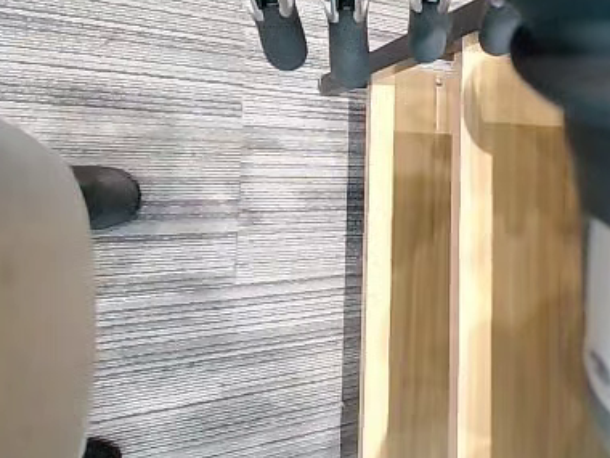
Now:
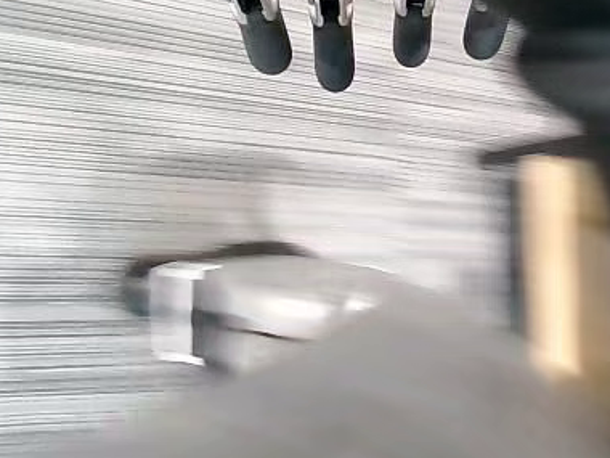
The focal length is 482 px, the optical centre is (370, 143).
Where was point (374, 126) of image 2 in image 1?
[214, 53]
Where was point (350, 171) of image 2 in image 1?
[188, 99]
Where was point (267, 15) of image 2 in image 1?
on the gripper
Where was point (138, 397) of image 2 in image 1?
out of view
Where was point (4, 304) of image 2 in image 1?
out of view
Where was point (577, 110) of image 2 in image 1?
on the gripper
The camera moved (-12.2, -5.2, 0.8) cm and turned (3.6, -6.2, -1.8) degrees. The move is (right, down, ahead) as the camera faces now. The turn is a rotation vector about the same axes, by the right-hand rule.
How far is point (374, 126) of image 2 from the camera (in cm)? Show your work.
Same point in image 1: (214, 53)
Lens distortion: small
With the camera's turn undone = (214, 53) rotated by (-3.6, 6.2, 1.8) degrees = (273, 82)
Parallax in x = 273 - 374 = -101 px
Pixels from centre = 273 - 370 = -97 px
Depth = (focal length * move right - pixels from centre * move ahead) / parallax = (482 * (-12.2) - (-97) * 0.8) / (-101) = (-5880.4 - (-77.6)) / (-101) = -5802.8 / (-101) = 57.5 cm
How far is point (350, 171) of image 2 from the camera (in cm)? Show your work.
Same point in image 1: (188, 99)
Lens distortion: small
With the camera's turn undone = (188, 99) rotated by (-3.6, 6.2, 1.8) degrees = (247, 126)
Parallax in x = 247 - 350 = -103 px
Pixels from centre = 247 - 370 = -123 px
Depth = (focal length * move right - pixels from centre * move ahead) / parallax = (482 * (-12.2) - (-123) * 0.8) / (-103) = (-5880.4 - (-98.4)) / (-103) = -5782 / (-103) = 56.1 cm
